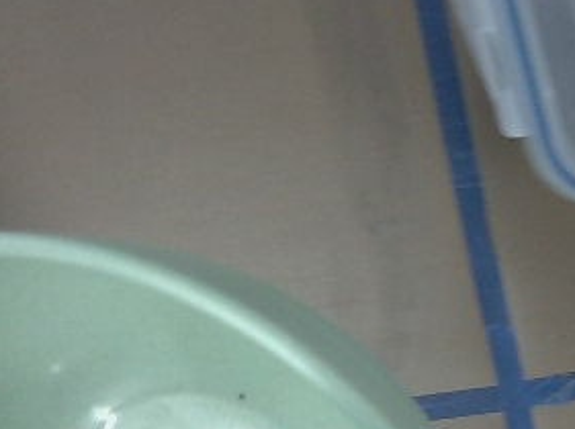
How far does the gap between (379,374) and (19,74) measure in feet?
0.813

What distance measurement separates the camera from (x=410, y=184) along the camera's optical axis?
32.9cm

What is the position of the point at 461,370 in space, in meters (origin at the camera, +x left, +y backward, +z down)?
(-0.062, -0.334, 0.056)

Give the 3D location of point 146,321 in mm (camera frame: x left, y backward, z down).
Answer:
(26, -181, 20)

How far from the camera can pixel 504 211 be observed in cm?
32.0

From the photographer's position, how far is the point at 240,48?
339 millimetres

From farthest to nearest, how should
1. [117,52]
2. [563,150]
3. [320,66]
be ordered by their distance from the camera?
[117,52] → [320,66] → [563,150]

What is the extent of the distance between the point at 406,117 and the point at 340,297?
0.226ft

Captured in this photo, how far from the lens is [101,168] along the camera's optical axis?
36.4cm

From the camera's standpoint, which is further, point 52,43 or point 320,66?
point 52,43

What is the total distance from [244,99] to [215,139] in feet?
0.060

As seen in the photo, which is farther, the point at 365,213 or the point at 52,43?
the point at 52,43

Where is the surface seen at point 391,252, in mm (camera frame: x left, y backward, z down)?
(-37, -335, 13)

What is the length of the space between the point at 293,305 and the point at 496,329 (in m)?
0.171

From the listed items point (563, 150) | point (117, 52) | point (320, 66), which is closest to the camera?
point (563, 150)

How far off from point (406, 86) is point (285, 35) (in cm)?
4.5

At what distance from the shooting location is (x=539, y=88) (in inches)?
9.34

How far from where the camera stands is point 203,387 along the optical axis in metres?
0.192

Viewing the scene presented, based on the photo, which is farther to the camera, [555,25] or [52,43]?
[52,43]

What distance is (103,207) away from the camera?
36.6 cm

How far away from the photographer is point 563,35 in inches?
11.95

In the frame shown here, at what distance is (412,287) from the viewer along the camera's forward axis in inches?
13.17

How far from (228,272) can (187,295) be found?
2.1 cm
